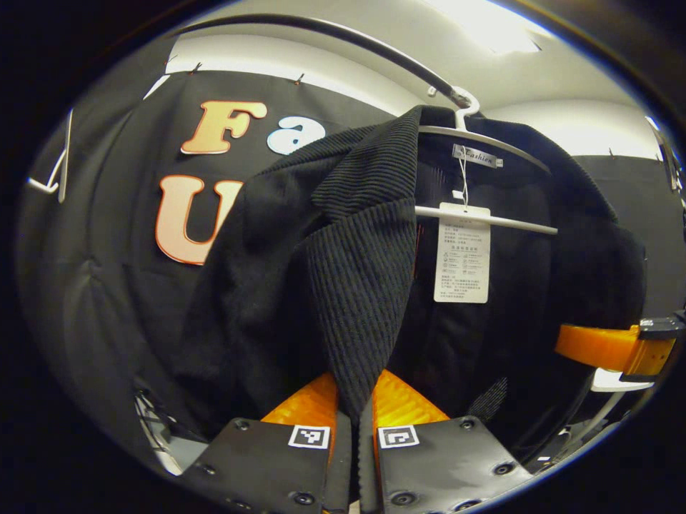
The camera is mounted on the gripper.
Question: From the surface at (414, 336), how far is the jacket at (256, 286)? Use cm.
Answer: roughly 13.5 centimeters

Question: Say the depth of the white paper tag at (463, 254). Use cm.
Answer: roughly 16.9 centimeters

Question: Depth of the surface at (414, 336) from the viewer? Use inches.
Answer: roughly 7.0 inches

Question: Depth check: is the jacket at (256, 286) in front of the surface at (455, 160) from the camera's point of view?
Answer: yep

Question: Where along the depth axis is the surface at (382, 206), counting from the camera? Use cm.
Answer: roughly 11.6 centimeters

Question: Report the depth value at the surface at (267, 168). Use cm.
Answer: roughly 16.9 centimeters

